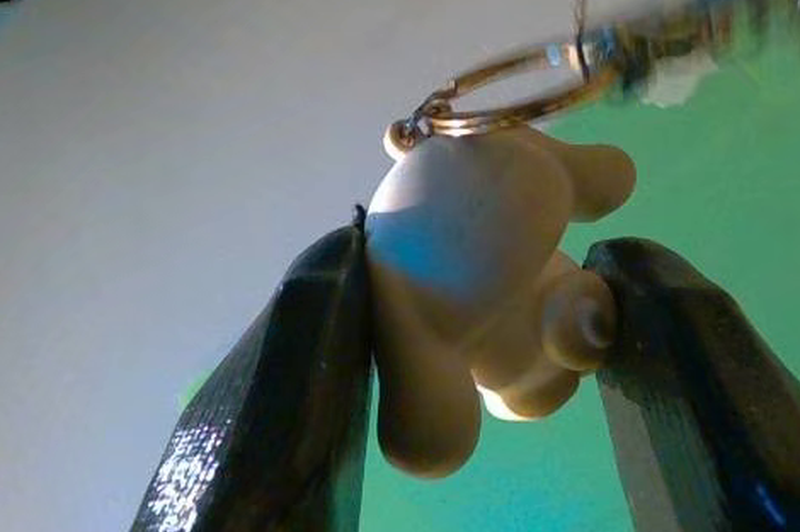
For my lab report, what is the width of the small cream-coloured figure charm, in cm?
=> 3.0 cm
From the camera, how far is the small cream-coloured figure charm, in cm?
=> 8.7 cm
